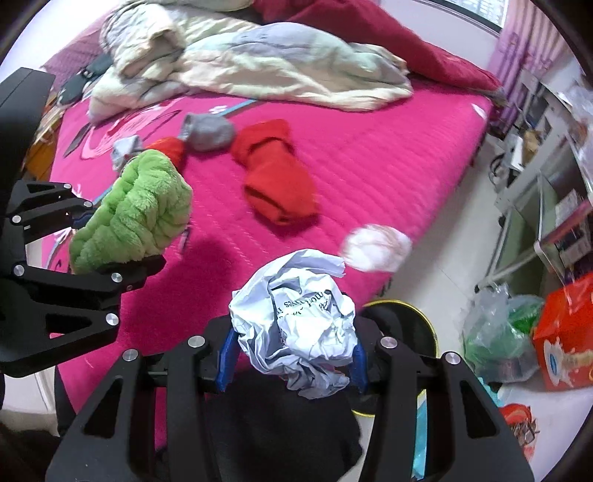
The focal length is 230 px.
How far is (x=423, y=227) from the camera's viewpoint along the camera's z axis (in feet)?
0.847

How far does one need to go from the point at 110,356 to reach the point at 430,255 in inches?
34.75

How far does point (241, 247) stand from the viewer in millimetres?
216

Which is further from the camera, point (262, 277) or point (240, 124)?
point (240, 124)

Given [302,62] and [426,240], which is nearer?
[302,62]

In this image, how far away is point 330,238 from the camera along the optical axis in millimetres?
218

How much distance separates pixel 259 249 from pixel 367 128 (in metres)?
0.234

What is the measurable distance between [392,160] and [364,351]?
262 mm

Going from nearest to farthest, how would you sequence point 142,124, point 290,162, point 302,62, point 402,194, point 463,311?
point 290,162 < point 402,194 < point 302,62 < point 142,124 < point 463,311

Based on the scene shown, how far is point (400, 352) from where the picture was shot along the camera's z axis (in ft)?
0.222

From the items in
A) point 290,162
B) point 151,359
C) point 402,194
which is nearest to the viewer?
point 151,359

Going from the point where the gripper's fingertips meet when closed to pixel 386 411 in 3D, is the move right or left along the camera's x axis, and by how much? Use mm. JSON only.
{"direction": "right", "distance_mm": 24}

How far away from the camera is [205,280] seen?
0.201m

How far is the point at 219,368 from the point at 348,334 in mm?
47

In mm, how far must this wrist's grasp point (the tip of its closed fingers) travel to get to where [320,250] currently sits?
93

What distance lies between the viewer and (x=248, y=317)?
8.0 cm

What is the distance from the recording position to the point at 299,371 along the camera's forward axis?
0.074 m

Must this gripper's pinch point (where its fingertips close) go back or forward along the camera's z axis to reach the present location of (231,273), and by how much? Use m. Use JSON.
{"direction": "forward", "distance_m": 0.076}

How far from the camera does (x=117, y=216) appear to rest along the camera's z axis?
0.106 meters

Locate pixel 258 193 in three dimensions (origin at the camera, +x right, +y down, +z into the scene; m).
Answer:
(-0.029, -0.045, 0.199)

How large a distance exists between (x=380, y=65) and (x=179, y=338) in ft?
1.554

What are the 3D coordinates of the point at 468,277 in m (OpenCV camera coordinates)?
(0.665, 0.127, 0.659)

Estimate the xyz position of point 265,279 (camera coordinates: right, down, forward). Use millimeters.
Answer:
(-9, 13, 84)

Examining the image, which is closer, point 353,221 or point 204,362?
point 204,362

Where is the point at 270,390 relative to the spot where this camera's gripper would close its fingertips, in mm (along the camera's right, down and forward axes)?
(-19, 85, 31)

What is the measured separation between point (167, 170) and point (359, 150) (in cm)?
23.3

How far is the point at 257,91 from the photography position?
0.333 m
